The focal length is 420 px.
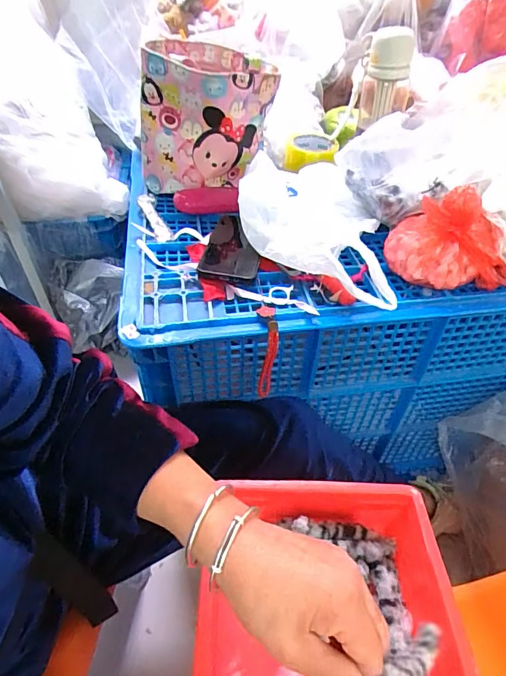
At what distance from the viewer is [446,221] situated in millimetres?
536

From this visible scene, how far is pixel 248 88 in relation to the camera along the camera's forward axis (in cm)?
62.8

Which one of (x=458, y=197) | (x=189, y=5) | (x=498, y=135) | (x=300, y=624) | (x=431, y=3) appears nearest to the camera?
(x=300, y=624)

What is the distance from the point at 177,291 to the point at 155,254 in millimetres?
106

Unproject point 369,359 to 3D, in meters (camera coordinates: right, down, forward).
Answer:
(0.167, 0.030, 0.596)

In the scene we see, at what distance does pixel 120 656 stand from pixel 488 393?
0.76m

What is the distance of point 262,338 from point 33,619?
0.36 meters

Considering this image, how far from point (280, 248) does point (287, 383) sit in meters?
0.19

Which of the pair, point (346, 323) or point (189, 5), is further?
point (189, 5)

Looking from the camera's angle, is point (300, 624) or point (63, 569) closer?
point (300, 624)

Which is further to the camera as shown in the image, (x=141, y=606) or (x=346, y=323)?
(x=141, y=606)

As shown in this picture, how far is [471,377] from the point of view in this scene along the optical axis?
26.11 inches

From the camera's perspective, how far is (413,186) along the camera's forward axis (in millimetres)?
587

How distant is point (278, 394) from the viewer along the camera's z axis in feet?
2.01

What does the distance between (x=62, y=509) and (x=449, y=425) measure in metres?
0.61

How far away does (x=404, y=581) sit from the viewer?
477 millimetres

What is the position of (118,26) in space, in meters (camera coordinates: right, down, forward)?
(-0.224, -0.518, 0.701)

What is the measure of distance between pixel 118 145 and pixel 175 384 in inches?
32.92

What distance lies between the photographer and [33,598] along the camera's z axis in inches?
14.59

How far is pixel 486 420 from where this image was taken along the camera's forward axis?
63.1 cm

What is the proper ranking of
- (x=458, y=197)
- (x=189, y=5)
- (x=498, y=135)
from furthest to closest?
(x=189, y=5) → (x=498, y=135) → (x=458, y=197)

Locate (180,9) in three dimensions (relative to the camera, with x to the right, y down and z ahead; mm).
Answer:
(-141, -642, 825)

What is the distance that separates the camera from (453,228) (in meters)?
0.54
